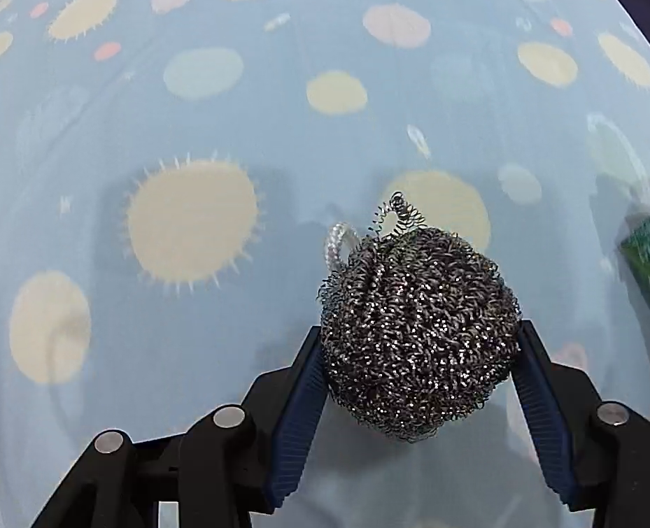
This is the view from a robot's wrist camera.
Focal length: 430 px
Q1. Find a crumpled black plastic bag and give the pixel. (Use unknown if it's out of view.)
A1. unknown

Q2. is the steel wool scrubber further away than 50 millimetres from cam
(Use unknown if it's out of view.)
A2. yes

Q3. Distance of pixel column 543, row 94 from the lens?
A3. ~227 millimetres

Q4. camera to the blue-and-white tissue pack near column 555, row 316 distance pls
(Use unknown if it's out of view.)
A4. unknown

